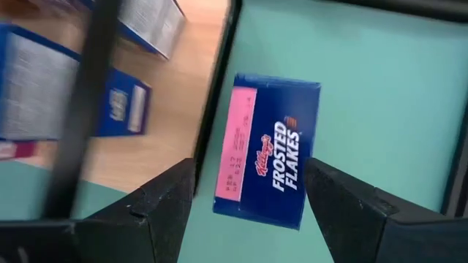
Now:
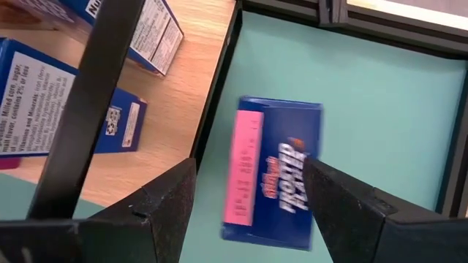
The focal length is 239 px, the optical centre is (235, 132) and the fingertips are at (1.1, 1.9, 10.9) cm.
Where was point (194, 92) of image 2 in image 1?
[197, 74]
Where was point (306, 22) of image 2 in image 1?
out of view
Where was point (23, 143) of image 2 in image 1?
[36, 128]
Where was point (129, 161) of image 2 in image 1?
[139, 146]
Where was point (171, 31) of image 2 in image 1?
[172, 12]
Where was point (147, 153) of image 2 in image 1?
[155, 138]
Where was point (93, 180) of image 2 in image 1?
[105, 165]
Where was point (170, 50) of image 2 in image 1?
[172, 32]
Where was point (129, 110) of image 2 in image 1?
[133, 95]
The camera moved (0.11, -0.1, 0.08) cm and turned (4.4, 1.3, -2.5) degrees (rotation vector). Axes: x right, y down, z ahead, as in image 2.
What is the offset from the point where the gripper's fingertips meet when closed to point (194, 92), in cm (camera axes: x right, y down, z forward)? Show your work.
In image 1: (197, 74)
Lens distortion: small
Without the rotation = (197, 74) rotated by (-4.4, -1.3, 2.5) degrees = (194, 91)
Parallax in y = 91 − 92 = -1 px, too small to triangulate
Depth by eye ≈ 20.4 cm
Right of the camera = (x − centre x) × depth / focal length = (194 − 235) × 20.4 / 239 = -3.5 cm
Down from the camera = (y − centre y) × depth / focal length = (92 − 132) × 20.4 / 239 = -3.4 cm
From the fingertips = (right, down, depth) − fingertips = (-3.5, -3.4, 20.4) − (1.1, 1.9, 10.9) = (-4.6, -5.3, 9.5) cm
Between the fingers? no
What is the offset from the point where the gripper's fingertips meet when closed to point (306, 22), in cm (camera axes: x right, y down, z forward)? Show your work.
In image 1: out of view, so can't triangulate
Depth by eye ≈ 25.0 cm
Right of the camera ≈ 7.6 cm
Down from the camera ≈ -11.6 cm
From the fingertips = (right, down, depth) − fingertips = (7.6, -11.6, 25.0) − (1.1, 1.9, 10.9) = (6.5, -13.5, 14.1) cm
Between the fingers? no
